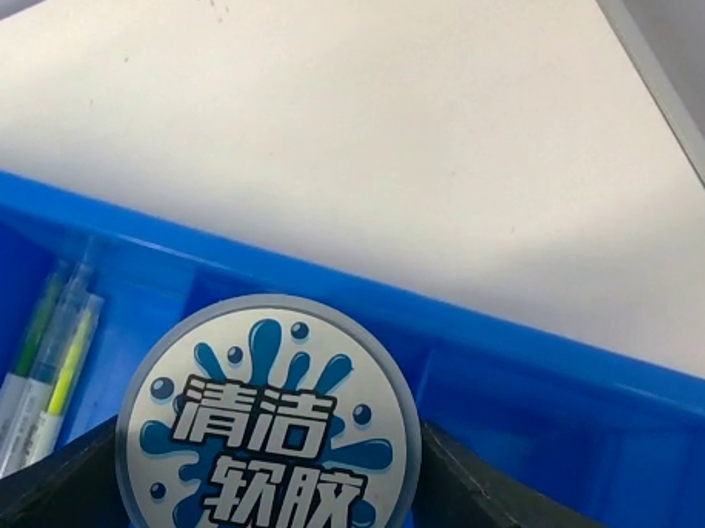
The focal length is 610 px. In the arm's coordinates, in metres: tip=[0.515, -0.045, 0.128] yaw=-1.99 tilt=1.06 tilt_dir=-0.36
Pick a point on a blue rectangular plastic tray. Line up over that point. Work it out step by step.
Blue rectangular plastic tray: pixel (659, 451)
Where the gripper would land: (271, 431)
Offset right in the image ≈ 0.118 m
Offset up in the image ≈ -0.003 m
Image right, in the arm's axes = (cos(yaw), sin(yaw)) = (cos(-1.99), sin(-1.99)) = (-0.407, -0.913)
Image up, in the arm's axes = (-sin(yaw), cos(yaw)) = (0.913, -0.407)
Move = offset right · image right + offset up · image up = 0.118 · (-0.407, -0.913) + (-0.003) · (0.913, -0.407) = (-0.051, -0.107) m
Goal = tip + move = (0.515, -0.045) + (-0.051, -0.107) = (0.464, -0.152) m
Distance to move = √((-0.051)² + (-0.107)²) = 0.119 m
Lined up to begin with (within 0.02 m)? 0.119 ≥ 0.02, so no
